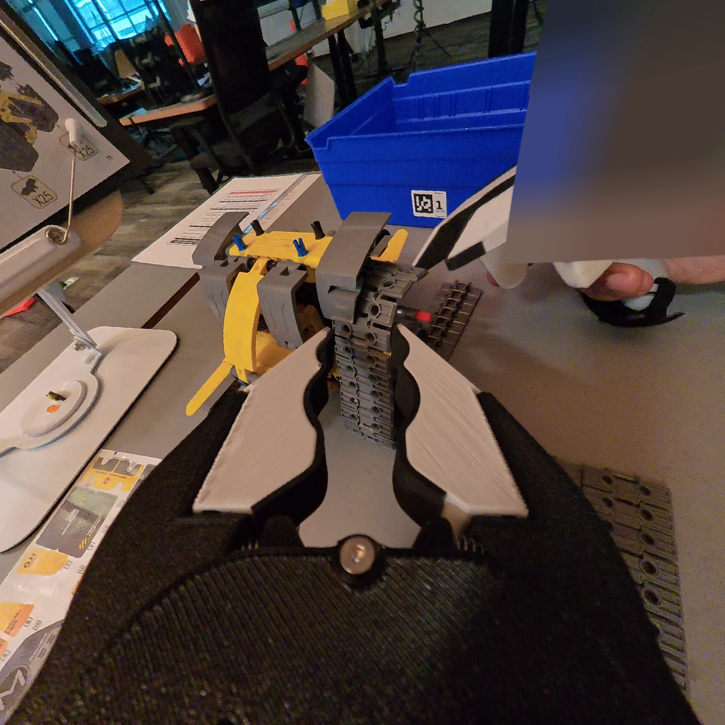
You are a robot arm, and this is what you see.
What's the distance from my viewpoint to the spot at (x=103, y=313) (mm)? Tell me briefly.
Its depth is about 417 mm.
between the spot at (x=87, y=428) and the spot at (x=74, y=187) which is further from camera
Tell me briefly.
The spot at (x=87, y=428) is further.
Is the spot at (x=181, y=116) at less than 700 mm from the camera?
Nope
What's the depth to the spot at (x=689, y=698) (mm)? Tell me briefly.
It's about 120 mm away.
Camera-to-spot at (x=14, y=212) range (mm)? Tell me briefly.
It's roughly 199 mm from the lens.
